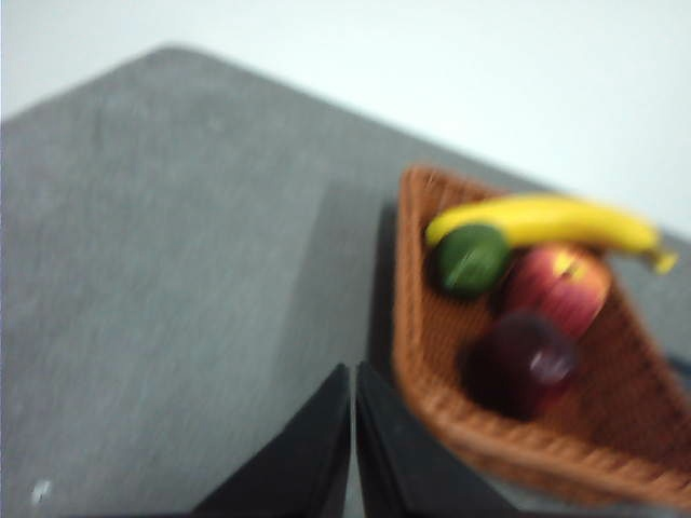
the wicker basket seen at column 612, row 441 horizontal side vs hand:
Right
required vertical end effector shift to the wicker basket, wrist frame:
Down: 15.2 cm
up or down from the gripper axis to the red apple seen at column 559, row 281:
Down
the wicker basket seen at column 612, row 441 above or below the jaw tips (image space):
Below
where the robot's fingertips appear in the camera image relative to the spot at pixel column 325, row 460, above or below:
Above
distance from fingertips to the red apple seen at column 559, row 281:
27.0 cm
